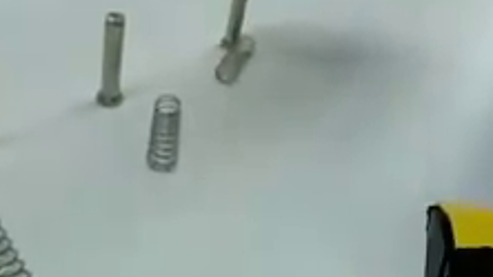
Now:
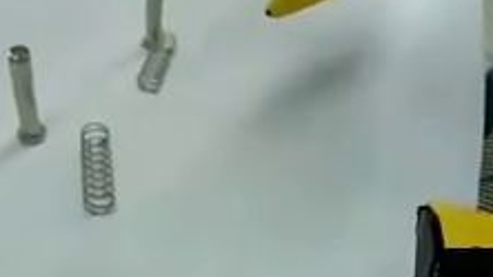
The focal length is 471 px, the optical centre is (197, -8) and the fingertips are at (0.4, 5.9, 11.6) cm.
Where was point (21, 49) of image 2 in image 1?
[117, 16]
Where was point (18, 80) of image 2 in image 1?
[110, 43]
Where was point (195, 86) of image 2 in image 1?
[267, 83]
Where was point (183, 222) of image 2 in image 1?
[236, 190]
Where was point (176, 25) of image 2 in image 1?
[256, 33]
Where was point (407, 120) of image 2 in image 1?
[453, 142]
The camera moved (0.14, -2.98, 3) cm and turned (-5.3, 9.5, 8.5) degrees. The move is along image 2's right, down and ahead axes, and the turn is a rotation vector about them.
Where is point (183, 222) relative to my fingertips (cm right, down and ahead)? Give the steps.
Same point in image 1: (236, 190)
Lens distortion: too large to triangulate
Estimated depth: about 20.4 cm
Right of the camera: about -0.7 cm
Down from the camera: about 10.9 cm
Offset = (right, down, depth) - fingertips = (-0.7, 10.9, 20.4) - (0.4, 5.9, 11.6) = (-1.1, 5.0, 8.8) cm
Between the fingers? no
